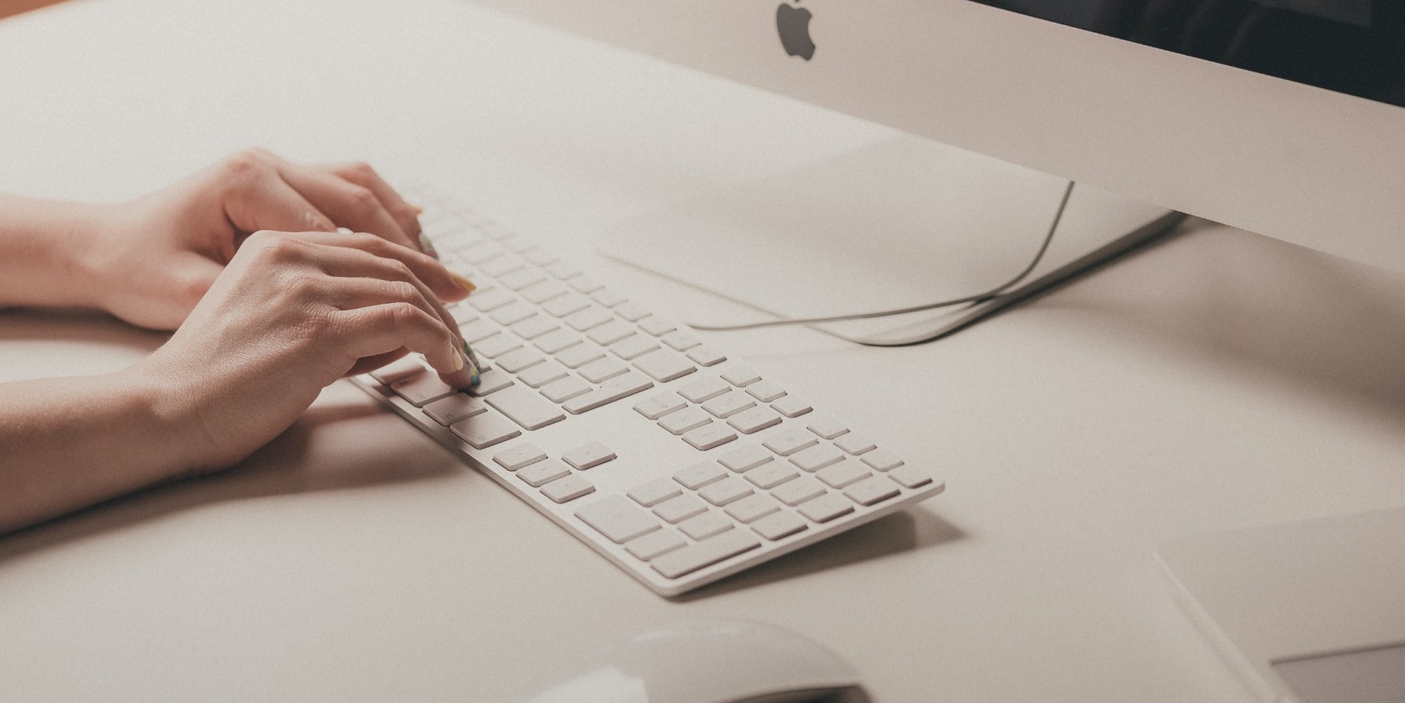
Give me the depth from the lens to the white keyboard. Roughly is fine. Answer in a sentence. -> The distance from the camera to the white keyboard is 111 cm.
